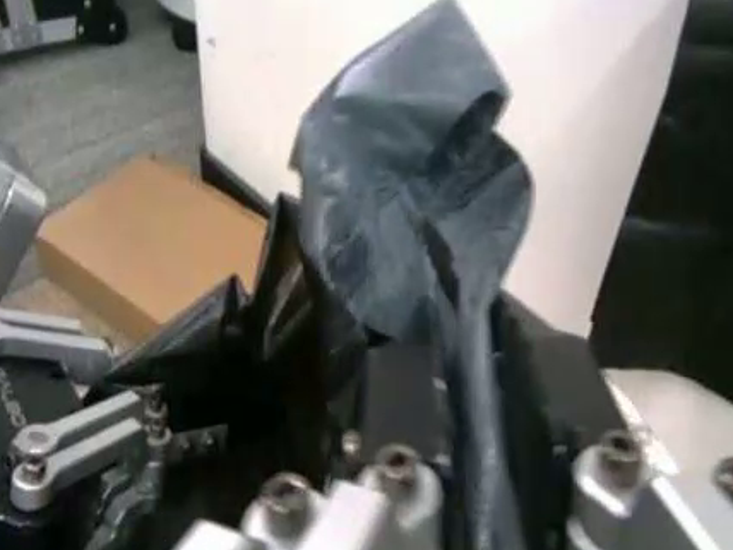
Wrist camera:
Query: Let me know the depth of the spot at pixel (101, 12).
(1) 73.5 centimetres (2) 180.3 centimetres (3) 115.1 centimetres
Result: (3)
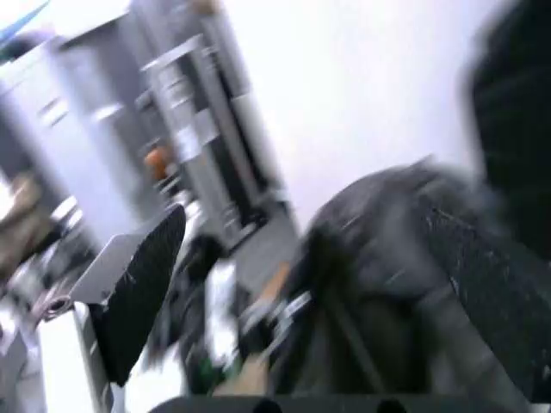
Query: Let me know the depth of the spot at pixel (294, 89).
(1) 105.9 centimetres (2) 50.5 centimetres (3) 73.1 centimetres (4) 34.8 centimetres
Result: (3)
